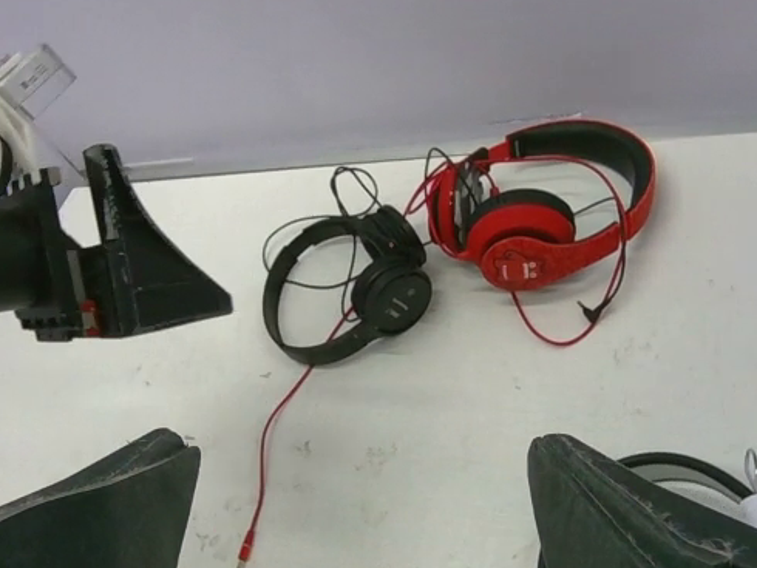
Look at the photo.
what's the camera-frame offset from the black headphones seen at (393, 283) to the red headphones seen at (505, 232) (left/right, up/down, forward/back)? Right: 8.8 centimetres, then up: 3.7 centimetres, then back: 3.2 centimetres.
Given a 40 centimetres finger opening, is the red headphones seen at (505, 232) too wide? No.
